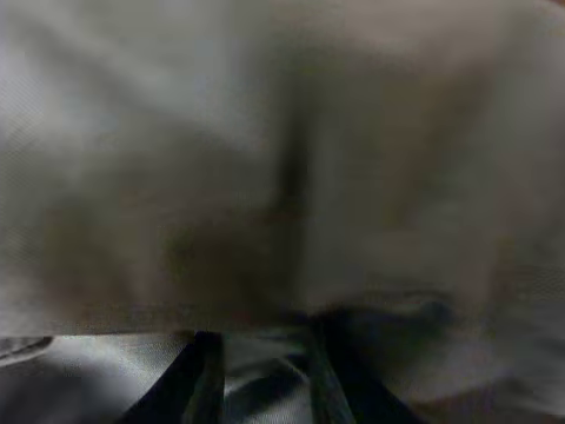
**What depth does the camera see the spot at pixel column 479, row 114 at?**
About 9.0 cm.

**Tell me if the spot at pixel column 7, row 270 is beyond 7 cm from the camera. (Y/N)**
Y

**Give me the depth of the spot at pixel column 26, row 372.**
It's roughly 9.8 cm from the lens.

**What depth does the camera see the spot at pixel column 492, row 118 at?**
The camera is 9.0 cm from the spot at pixel column 492, row 118.

